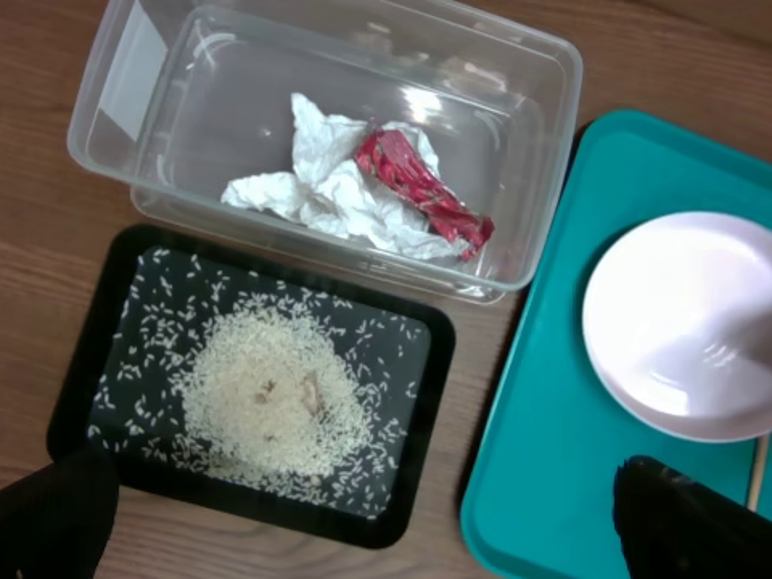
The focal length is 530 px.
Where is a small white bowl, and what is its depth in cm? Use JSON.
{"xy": [708, 311], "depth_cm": 46.2}
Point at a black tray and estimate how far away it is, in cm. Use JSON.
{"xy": [147, 475], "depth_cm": 40.7}
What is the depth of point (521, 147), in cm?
44.2
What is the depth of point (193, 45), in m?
0.43
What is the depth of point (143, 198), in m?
0.43
